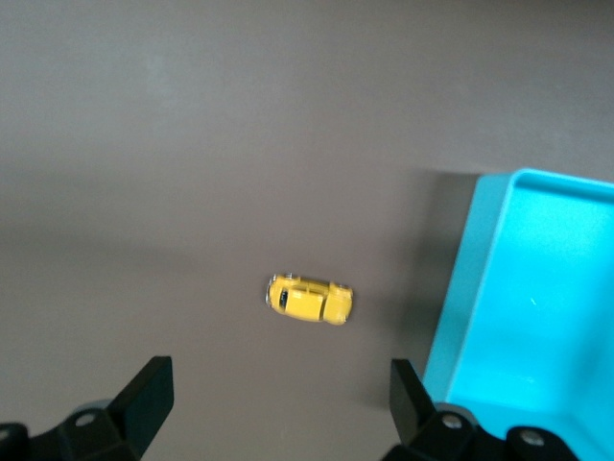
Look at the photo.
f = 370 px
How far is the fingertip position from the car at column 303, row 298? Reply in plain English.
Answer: Measured from the fingertips, the car at column 303, row 298 is 28.9 centimetres away.
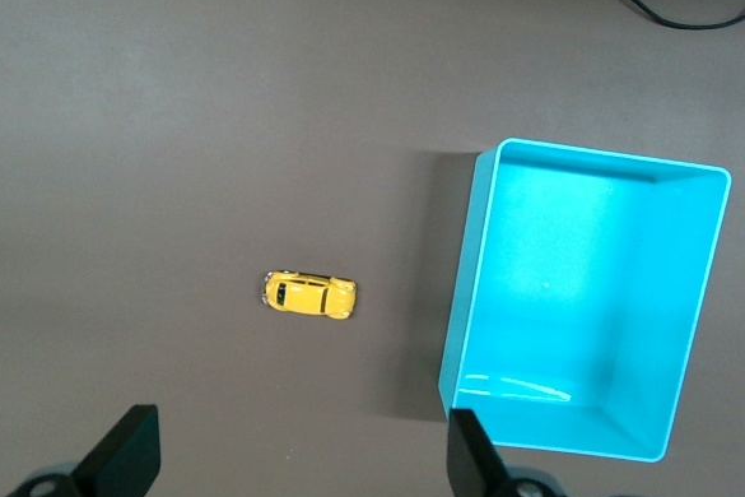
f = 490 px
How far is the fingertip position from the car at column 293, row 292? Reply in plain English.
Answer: Measured from the fingertips, the car at column 293, row 292 is 40.4 centimetres away.
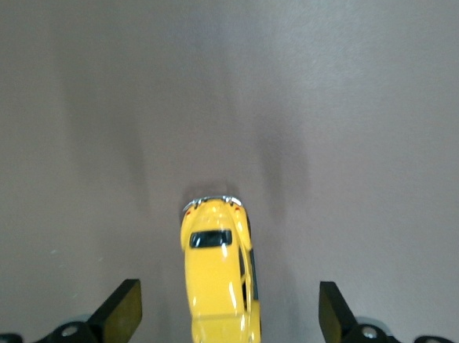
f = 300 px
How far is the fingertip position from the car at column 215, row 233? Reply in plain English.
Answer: Measured from the fingertips, the car at column 215, row 233 is 3.5 centimetres away.
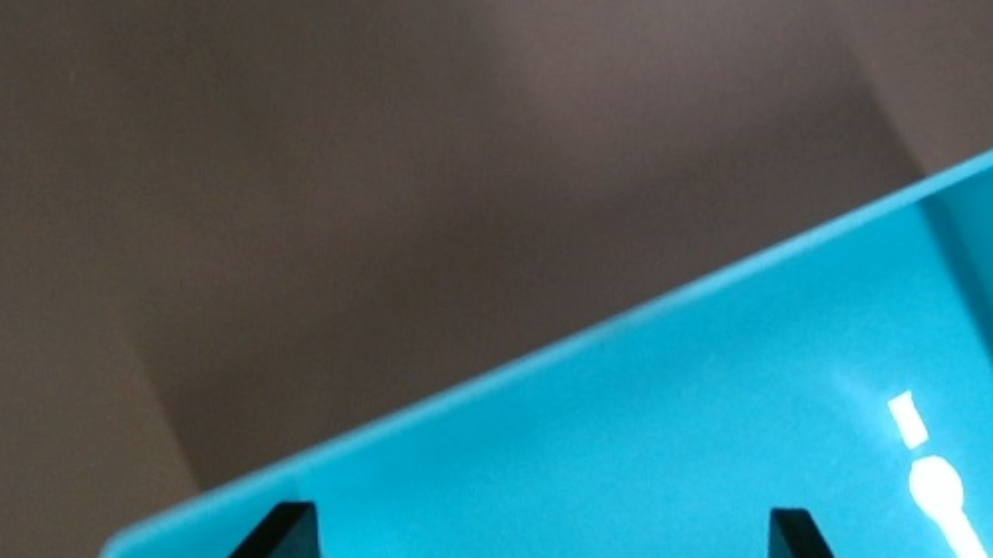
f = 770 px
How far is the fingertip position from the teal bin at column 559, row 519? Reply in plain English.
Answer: Measured from the fingertips, the teal bin at column 559, row 519 is 17.2 centimetres away.
